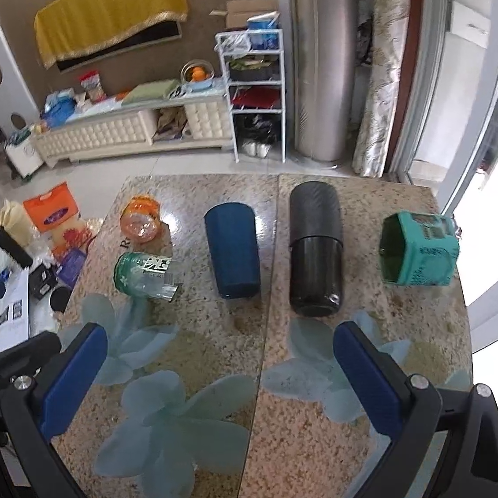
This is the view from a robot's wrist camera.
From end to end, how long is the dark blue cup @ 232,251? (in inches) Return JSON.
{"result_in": 5.2}
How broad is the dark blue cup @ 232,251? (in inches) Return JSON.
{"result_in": 2.6}
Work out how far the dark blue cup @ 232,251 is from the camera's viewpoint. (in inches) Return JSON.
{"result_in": 13.7}
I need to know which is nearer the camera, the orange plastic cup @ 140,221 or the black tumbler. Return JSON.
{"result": "black tumbler"}
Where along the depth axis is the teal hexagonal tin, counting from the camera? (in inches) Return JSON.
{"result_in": 10.3}
